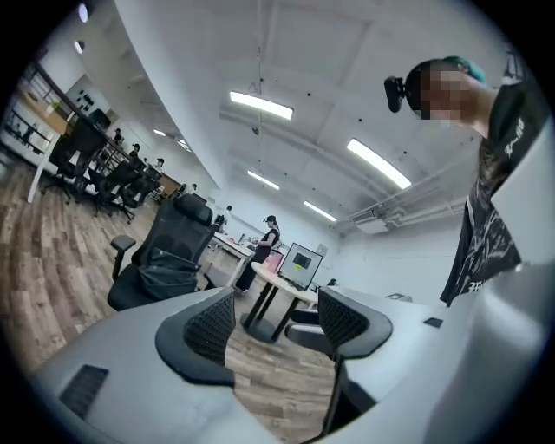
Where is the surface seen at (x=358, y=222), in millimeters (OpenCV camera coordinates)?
(2356, 2, 3467)

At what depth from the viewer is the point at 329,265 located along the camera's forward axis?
16.451ft

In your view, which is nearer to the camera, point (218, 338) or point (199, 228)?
point (218, 338)

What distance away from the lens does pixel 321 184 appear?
377.6 cm

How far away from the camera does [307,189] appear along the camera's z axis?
436.9cm

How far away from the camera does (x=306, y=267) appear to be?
1.526m

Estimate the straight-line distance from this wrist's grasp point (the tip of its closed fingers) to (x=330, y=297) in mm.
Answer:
39

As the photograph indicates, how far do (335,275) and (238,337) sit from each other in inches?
171.12

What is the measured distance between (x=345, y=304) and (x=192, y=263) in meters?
0.845

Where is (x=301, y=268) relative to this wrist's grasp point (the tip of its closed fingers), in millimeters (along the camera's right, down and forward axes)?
(280, 512, 1428)

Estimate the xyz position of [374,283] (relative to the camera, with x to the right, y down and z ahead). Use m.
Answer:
(2.394, 1.514, 2.649)

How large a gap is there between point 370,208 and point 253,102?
3419mm

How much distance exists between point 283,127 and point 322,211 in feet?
8.603

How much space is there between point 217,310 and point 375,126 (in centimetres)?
291.2

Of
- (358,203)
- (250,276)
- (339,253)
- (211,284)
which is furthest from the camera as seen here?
(339,253)

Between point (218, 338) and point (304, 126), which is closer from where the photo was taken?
point (218, 338)

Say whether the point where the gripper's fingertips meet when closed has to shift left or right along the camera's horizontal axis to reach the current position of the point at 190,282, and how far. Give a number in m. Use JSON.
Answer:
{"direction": "left", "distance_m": 0.529}

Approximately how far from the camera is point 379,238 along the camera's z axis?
3.327 m

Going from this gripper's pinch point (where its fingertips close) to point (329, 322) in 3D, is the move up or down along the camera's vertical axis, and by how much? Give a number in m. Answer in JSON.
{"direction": "down", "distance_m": 0.027}

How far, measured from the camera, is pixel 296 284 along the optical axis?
1.453 metres

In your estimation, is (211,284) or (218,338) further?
(211,284)

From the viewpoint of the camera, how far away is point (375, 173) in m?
2.506

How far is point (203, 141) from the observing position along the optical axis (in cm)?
300.9

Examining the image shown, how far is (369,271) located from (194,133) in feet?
19.187

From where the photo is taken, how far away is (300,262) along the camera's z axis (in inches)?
61.54

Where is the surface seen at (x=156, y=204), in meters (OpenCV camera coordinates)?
(-4.992, -0.750, 4.222)

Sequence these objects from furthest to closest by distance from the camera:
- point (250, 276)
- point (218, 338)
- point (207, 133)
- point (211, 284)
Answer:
1. point (207, 133)
2. point (250, 276)
3. point (211, 284)
4. point (218, 338)
